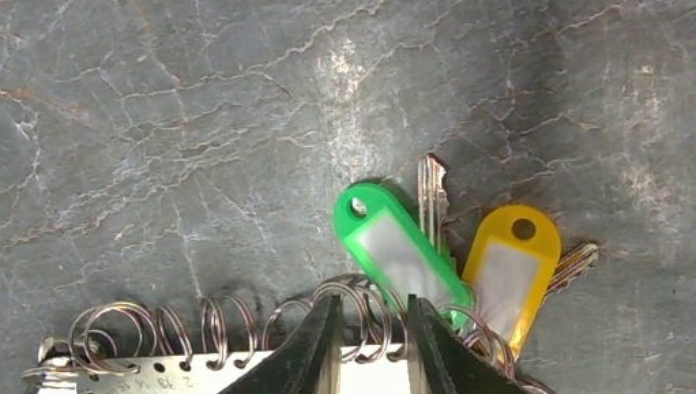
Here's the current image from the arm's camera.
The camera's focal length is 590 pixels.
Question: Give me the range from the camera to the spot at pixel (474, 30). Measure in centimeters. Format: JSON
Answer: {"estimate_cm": 14.1}

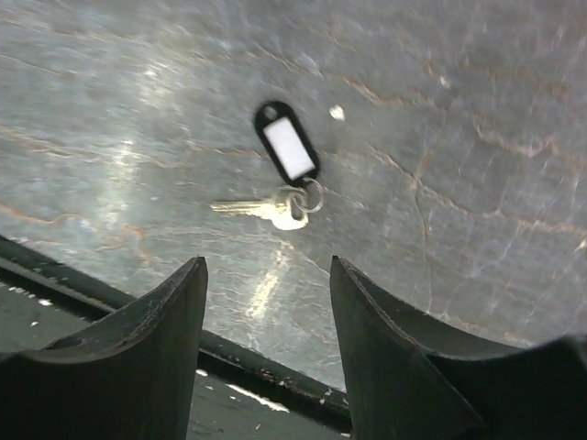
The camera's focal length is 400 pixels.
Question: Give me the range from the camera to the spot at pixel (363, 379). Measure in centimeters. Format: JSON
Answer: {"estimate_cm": 9.9}

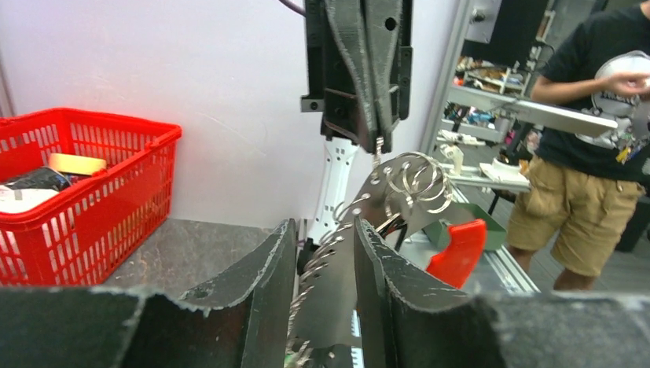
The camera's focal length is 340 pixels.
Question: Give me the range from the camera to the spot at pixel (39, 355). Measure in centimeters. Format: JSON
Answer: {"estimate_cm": 3.0}

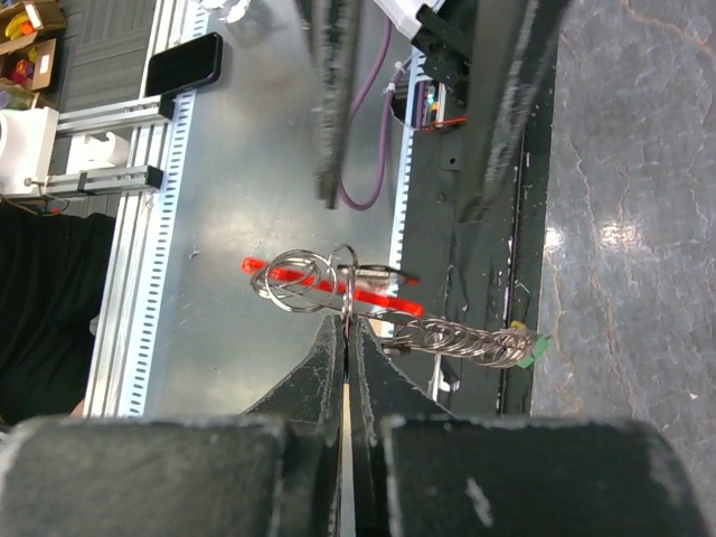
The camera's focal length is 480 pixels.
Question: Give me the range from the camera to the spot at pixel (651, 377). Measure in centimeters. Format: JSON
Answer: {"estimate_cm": 40.8}

